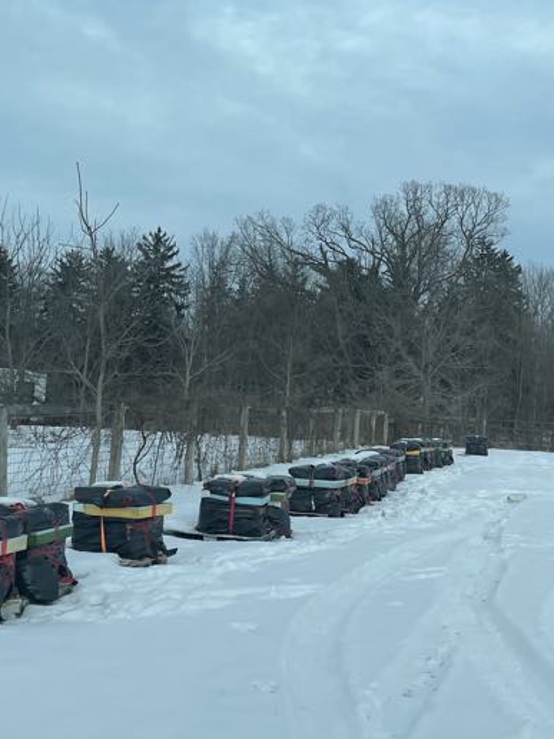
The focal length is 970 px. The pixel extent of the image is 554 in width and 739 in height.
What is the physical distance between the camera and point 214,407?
1849 cm

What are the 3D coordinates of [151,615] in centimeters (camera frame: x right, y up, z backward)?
(-101, -199, -793)

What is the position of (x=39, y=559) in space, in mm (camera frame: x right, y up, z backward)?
(-1931, -1555, -8137)

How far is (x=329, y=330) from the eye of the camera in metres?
54.5

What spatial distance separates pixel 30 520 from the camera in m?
8.02

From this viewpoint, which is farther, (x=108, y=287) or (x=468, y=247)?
(x=468, y=247)

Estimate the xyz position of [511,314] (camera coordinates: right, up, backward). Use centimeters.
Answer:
(1497, 353, -6086)

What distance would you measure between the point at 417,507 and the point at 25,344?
12.0m

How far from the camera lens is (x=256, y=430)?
21.4 m

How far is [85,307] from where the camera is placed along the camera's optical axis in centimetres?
1821

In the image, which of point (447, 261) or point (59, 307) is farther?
point (447, 261)

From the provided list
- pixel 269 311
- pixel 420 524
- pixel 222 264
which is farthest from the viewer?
pixel 269 311

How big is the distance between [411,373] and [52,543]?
45794 mm

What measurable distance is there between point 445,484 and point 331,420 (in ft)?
22.7

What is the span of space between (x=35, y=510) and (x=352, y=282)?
4872 cm

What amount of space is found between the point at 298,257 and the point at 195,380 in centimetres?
3507

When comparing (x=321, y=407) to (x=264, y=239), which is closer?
(x=321, y=407)

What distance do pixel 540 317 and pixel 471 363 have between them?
1147 cm

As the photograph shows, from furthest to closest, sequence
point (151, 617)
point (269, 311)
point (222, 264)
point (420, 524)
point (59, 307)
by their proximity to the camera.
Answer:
point (269, 311), point (222, 264), point (59, 307), point (420, 524), point (151, 617)

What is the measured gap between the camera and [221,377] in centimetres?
2791

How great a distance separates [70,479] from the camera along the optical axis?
49.7 ft

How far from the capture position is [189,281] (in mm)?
46895

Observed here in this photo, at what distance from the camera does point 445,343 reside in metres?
53.2
